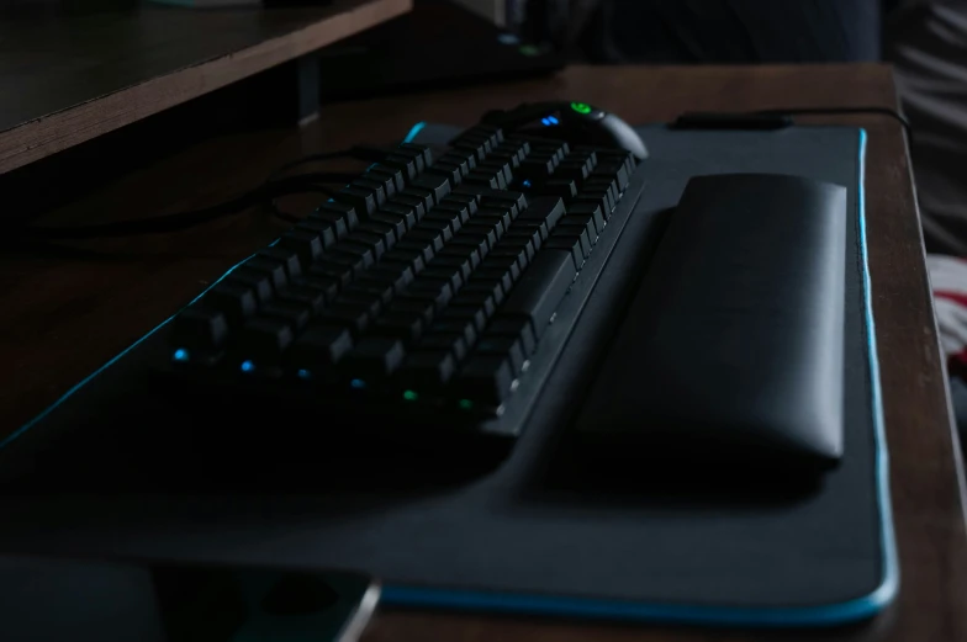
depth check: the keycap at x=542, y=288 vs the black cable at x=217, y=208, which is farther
the black cable
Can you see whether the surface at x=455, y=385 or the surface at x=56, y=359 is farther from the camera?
the surface at x=56, y=359
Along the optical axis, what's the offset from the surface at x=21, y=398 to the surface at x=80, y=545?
about -12.8 cm
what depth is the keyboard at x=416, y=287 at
about 79.9 cm
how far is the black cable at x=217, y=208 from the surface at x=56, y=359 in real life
about 23.8 cm
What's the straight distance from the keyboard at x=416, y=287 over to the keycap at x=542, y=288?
about 6.7 cm
